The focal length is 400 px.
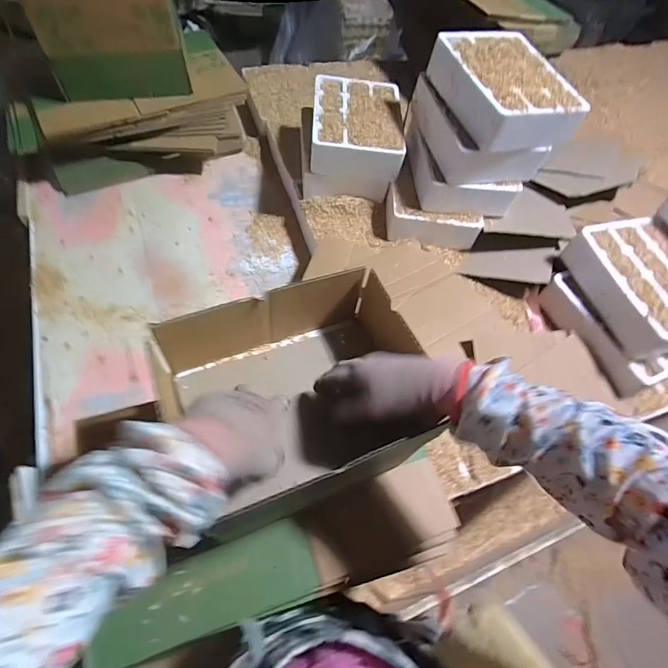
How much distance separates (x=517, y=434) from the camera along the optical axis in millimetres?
318

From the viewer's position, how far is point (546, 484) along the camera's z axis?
322mm

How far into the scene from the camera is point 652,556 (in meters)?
0.250

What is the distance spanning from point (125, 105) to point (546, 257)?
956mm

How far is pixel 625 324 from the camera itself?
2.261ft

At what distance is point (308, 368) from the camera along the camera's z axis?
51.9cm

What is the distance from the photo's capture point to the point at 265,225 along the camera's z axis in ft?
3.102

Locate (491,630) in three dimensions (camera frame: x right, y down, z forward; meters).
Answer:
(0.104, 0.196, 0.266)

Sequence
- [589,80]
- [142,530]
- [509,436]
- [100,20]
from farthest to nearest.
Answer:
[589,80] → [100,20] → [509,436] → [142,530]

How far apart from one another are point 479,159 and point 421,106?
0.651 ft

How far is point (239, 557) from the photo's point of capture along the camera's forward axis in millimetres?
461

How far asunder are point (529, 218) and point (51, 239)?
1083 mm

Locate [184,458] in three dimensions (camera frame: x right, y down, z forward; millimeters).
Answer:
(-97, 81, 260)

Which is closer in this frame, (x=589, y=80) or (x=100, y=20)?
(x=100, y=20)

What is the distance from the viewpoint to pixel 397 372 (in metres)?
0.359

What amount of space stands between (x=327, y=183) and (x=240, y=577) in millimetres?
771

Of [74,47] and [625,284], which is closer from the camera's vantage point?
[625,284]

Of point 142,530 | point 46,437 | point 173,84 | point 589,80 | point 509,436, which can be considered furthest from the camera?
point 589,80

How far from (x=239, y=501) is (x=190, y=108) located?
33.95 inches

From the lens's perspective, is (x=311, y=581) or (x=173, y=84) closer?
(x=311, y=581)

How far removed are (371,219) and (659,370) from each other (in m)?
0.606

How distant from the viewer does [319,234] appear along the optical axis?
85.0 centimetres

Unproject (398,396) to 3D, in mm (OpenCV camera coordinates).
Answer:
(56, 54, 349)
